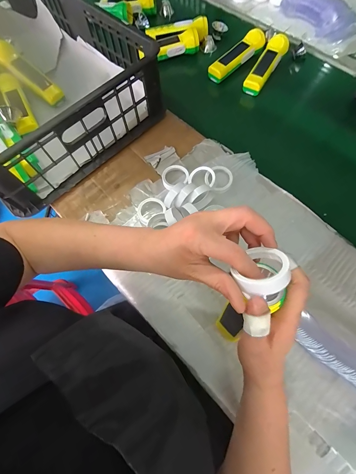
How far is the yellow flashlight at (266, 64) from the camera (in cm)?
55.8
